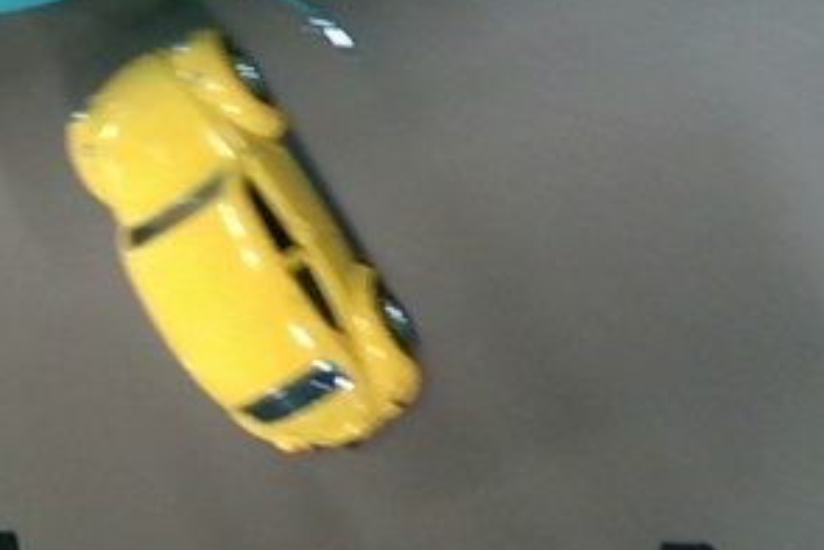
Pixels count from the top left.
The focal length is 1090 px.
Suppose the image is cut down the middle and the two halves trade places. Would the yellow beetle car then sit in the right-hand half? yes
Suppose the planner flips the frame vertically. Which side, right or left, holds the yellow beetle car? left
